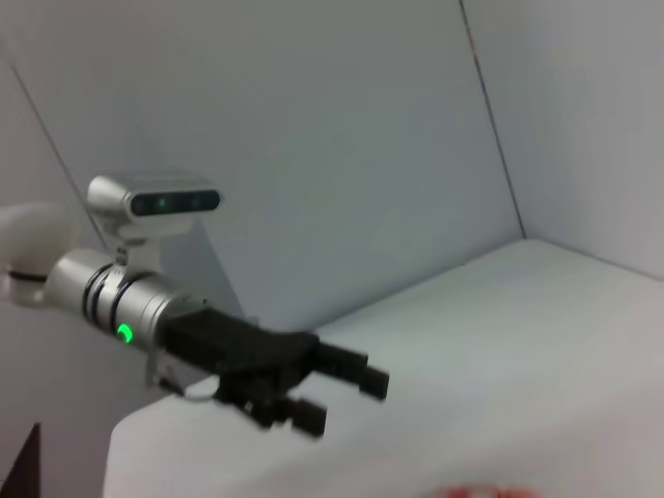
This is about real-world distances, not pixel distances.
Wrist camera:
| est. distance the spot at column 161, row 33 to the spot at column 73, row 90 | 5 inches |
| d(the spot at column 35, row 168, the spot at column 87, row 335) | 10 inches |
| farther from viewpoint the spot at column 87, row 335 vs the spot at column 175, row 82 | the spot at column 87, row 335 |
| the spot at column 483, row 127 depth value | 32 inches |
